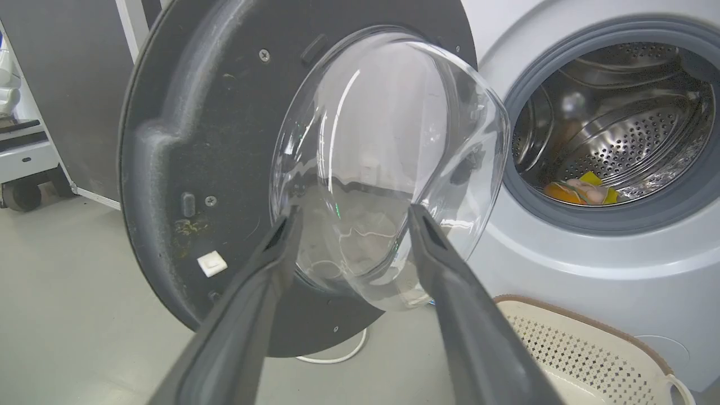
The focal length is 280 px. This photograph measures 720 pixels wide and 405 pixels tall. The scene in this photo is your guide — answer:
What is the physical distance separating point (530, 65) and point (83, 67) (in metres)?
1.075

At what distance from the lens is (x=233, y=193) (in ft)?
0.625

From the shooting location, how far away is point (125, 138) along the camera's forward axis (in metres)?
0.149

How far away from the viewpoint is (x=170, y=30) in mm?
148

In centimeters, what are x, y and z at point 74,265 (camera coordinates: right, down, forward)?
(-103.3, 25.5, 94.9)

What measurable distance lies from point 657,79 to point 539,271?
534 millimetres

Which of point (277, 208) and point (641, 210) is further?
point (641, 210)

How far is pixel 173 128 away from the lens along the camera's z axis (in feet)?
0.520

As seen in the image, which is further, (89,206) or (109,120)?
(89,206)

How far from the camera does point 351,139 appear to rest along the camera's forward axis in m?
0.220

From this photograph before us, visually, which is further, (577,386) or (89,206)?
(89,206)

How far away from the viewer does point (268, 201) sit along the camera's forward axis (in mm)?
210

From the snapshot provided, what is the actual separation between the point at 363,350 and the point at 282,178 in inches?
22.73

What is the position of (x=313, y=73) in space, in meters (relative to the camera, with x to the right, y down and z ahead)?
(-0.034, -0.093, 0.208)

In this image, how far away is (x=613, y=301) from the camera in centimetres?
48.9

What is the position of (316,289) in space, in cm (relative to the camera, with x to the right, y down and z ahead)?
(-4.1, 9.1, 26.8)

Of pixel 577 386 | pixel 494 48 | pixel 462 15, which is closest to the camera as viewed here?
pixel 462 15

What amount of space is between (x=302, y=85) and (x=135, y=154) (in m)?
0.116

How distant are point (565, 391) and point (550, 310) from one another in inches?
6.52

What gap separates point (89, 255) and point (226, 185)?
1.283 m

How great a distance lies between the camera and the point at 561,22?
384 mm

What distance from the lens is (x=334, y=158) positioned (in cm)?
21.4

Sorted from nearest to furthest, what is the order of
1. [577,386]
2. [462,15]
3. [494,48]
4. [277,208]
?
[277,208] < [462,15] < [494,48] < [577,386]
